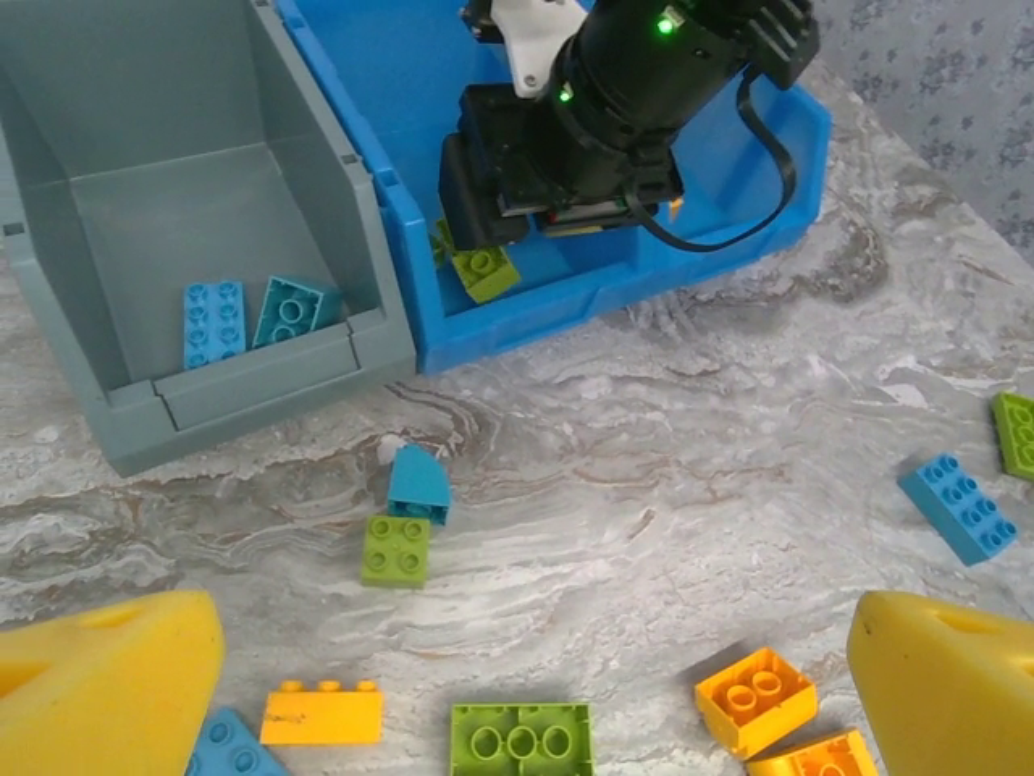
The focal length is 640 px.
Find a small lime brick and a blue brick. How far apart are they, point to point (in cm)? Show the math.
Small lime brick: at (396, 552), depth ≈ 31.3 cm
Blue brick: at (957, 506), depth ≈ 38.9 cm
Offset across the image ≈ 33.2 cm
Depth offset = 38.9 − 31.3 = 7.6 cm
Straight-line distance = √(offset across the image² + depth offset²) = √(33.2² + 7.6²) = 34.1 cm
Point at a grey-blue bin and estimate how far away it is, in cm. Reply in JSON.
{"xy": [163, 212], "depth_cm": 41.1}
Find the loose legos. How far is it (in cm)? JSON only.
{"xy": [521, 746], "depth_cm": 28.1}
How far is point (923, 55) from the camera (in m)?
0.662
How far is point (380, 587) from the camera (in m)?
0.322
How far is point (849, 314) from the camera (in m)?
0.485
